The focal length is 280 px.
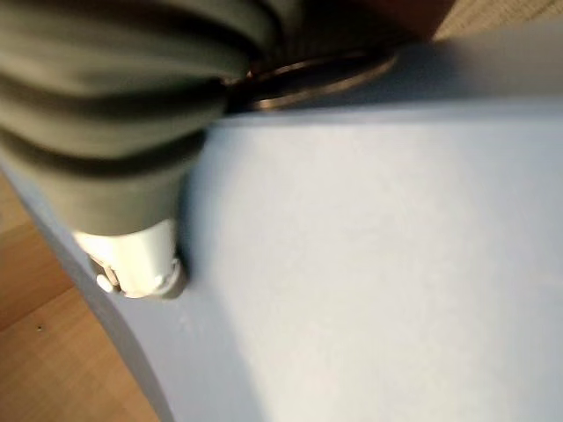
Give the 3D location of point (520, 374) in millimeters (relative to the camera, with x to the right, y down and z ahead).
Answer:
(50, 30, 55)

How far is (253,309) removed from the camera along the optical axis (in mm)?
103

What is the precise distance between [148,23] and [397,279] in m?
0.074

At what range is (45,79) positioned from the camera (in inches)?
2.20

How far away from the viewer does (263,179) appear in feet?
0.247

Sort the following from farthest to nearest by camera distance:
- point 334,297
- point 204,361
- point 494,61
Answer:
1. point 204,361
2. point 334,297
3. point 494,61

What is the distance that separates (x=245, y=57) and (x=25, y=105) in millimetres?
51

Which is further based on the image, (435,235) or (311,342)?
(311,342)

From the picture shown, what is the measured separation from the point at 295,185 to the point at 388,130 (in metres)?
0.025

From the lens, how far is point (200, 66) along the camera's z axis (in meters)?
0.062

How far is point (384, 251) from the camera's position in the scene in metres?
0.062

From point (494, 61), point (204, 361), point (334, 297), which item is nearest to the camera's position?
point (494, 61)

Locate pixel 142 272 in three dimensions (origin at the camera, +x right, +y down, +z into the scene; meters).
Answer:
(-0.048, 0.018, 0.106)

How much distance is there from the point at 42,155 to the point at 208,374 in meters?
0.137

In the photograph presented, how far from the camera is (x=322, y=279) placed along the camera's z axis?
0.077 m

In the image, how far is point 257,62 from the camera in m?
0.073

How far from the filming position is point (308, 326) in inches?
3.50

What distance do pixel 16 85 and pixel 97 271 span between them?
7.2 cm

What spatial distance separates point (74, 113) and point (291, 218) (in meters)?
0.055

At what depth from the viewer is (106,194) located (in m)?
0.078

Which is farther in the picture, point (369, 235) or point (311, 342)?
point (311, 342)

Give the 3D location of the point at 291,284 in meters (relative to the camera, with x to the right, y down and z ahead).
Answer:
(0.007, 0.019, 0.086)
